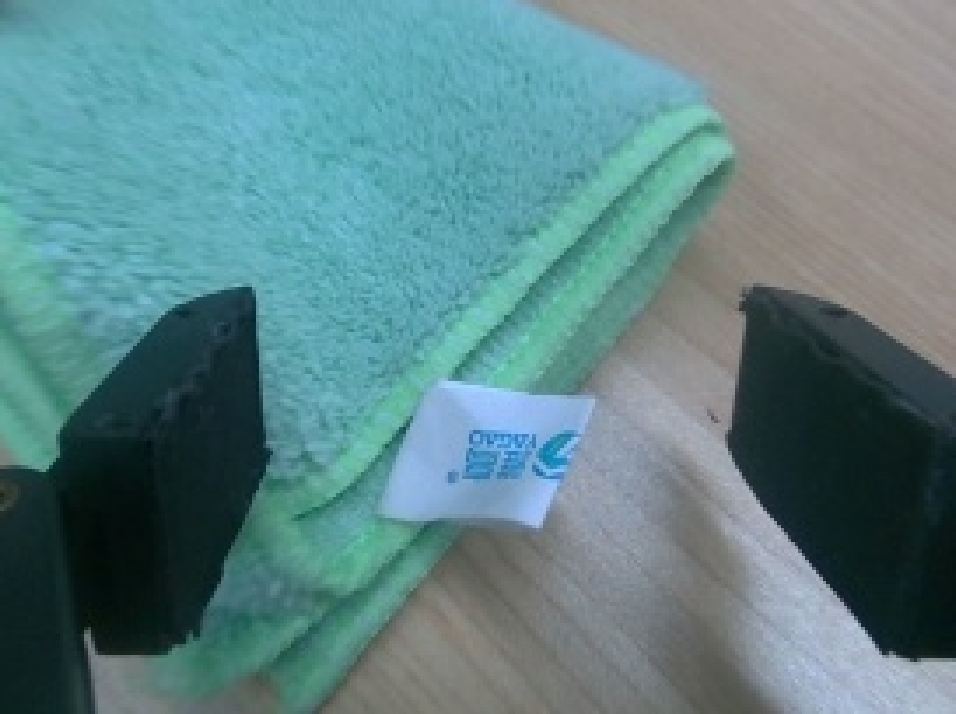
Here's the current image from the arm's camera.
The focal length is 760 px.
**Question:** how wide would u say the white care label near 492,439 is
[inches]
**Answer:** I'd say 1.0 in.

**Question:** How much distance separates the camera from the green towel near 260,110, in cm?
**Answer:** Estimated at 13.7 cm.

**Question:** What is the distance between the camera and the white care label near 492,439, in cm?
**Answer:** Somewhere near 10.9 cm.

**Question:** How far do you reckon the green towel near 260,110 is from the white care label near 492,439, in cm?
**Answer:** ~7.2 cm

